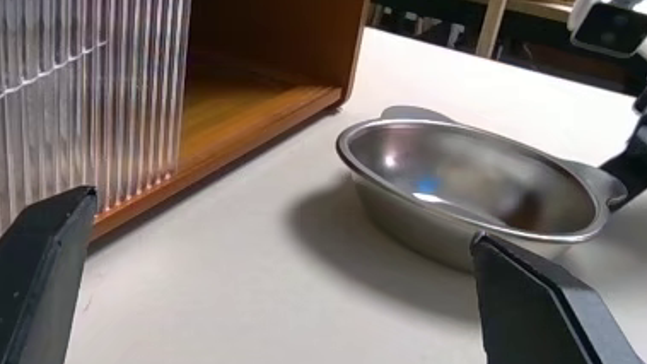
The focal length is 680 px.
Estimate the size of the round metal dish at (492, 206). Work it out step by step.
Real size ≈ 12.8 cm
Edge pixels: (337, 153), (586, 239)
Size in pixels = sqrt((586 - 337)^2 + (239 - 153)^2) = 263 px
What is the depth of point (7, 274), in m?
0.080
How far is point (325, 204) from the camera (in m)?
0.398
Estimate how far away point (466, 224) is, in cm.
32.4
